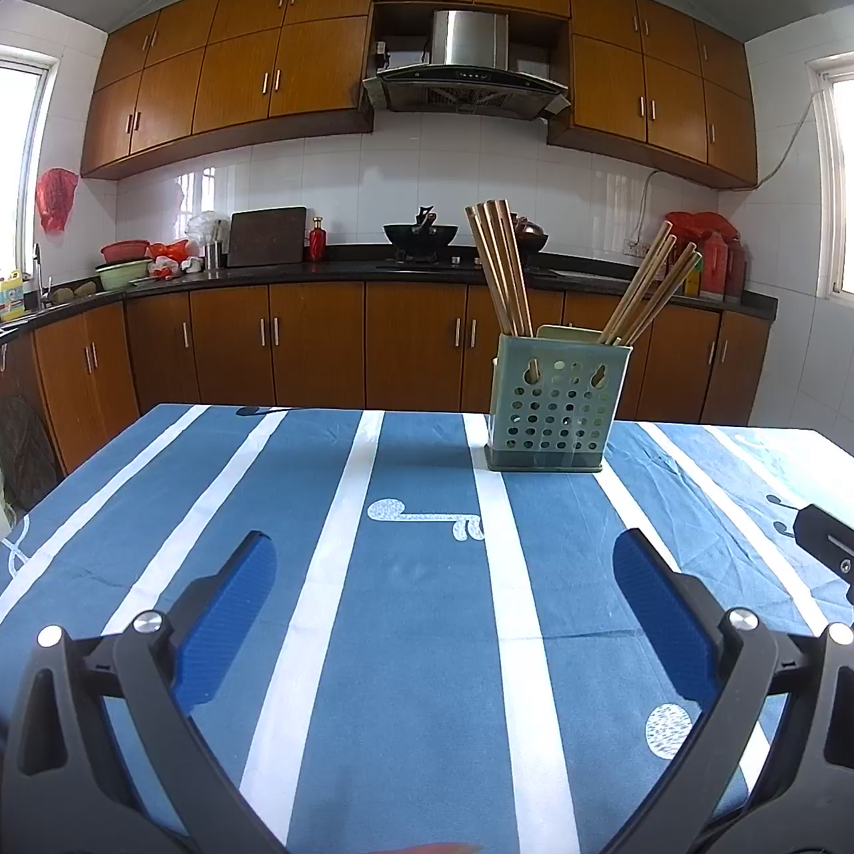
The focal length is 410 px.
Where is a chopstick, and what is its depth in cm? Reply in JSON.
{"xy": [690, 255], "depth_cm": 30.9}
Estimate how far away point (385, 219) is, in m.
1.867
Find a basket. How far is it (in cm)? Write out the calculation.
Position in the image: (549, 421)
Edges: (552, 471), (565, 327)
Apparent size = √((565 - 552)² + (471 - 327)²) = 145 px
True size ≈ 15.7 cm
Depth = focal length · true size / apparent size = 410 · 15.7 / 145 = 44.4 cm
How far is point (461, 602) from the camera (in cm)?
26.1
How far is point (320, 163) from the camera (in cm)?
172.7
